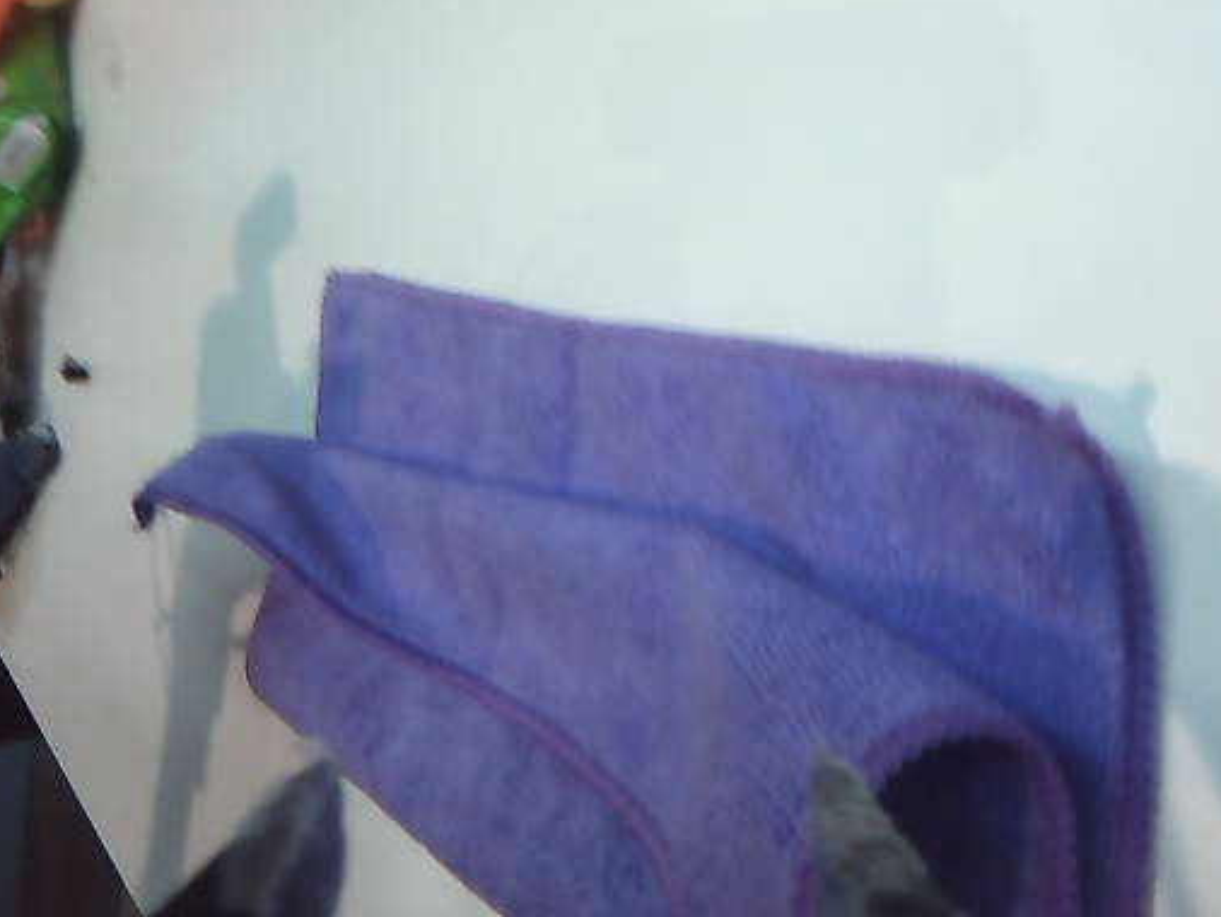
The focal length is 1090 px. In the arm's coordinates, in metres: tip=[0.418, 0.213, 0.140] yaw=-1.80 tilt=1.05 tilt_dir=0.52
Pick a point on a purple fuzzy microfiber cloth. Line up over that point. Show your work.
Purple fuzzy microfiber cloth: at (609, 573)
Spot straight below the gripper: (1156, 666)
Error right in the image ~ -0.115 m
Error up in the image ~ 0.005 m
Image right, in the arm's axes = (cos(yaw), sin(yaw)) = (cos(-1.80), sin(-1.80)) = (-0.227, -0.974)
Image up, in the arm's axes = (-sin(yaw), cos(yaw)) = (0.974, -0.227)
Move = error right * image right + error up * image up = -0.115 * (-0.227, -0.974) + 0.005 * (0.974, -0.227) = (0.031, 0.111) m
New position = tip + move = (0.418, 0.213) + (0.031, 0.111) = (0.449, 0.324) m
Length of the move = sqrt(0.031**2 + 0.111**2) = 0.115 m
Lined up before the move (within 0.02 m)? 0.115 >= 0.02, so no
